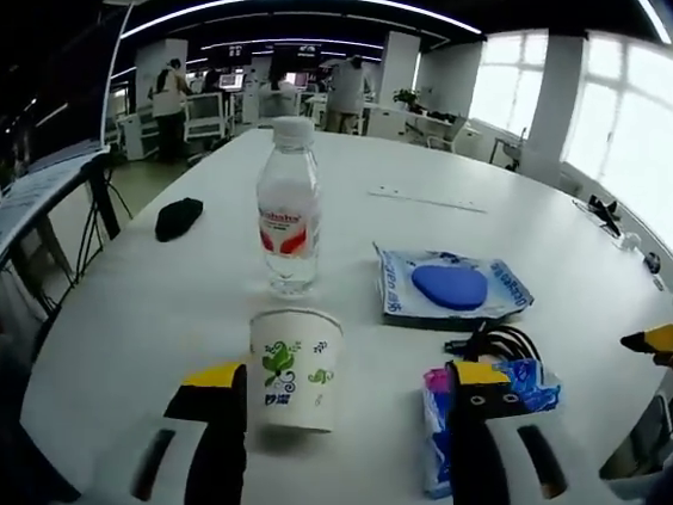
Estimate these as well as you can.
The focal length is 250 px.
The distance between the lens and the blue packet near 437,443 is 13 cm.
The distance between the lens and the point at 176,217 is 32 cm.
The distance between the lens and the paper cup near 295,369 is 14 cm.
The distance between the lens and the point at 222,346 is 20 cm.
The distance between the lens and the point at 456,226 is 43 cm.
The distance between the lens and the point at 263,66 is 359 cm.
